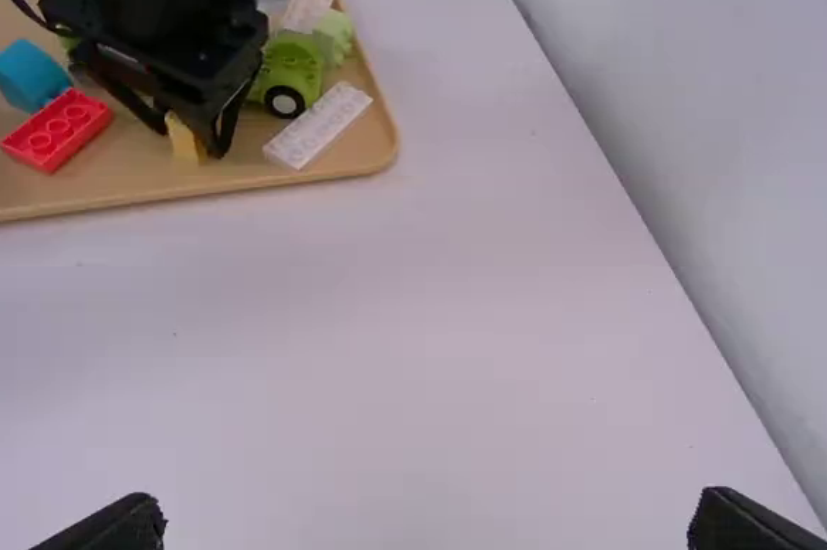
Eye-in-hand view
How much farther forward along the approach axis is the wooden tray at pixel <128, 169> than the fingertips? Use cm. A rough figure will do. 30 centimeters
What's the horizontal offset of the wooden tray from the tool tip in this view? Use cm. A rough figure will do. left by 20 centimeters
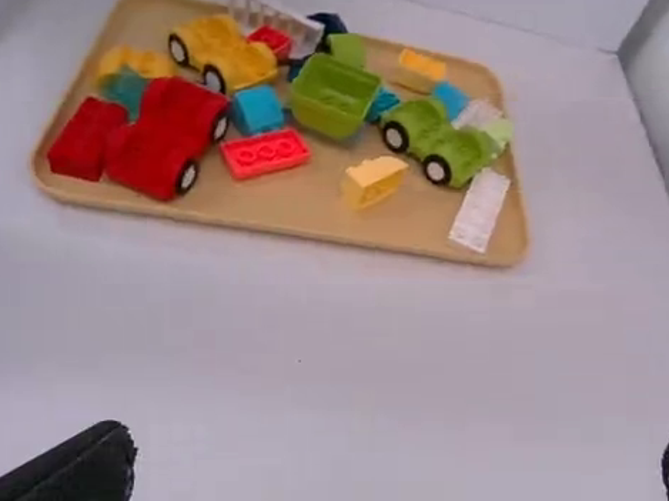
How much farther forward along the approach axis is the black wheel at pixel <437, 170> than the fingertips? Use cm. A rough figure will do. 39 centimeters
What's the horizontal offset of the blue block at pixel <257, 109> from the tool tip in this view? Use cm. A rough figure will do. left by 12 centimeters
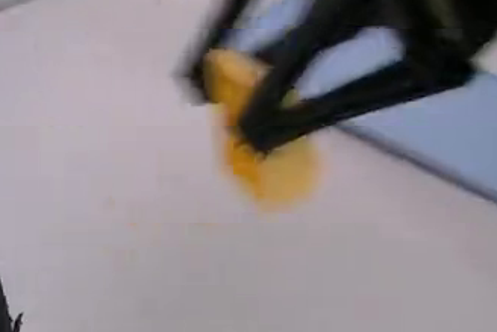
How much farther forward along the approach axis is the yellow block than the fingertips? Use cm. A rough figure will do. 10 centimeters
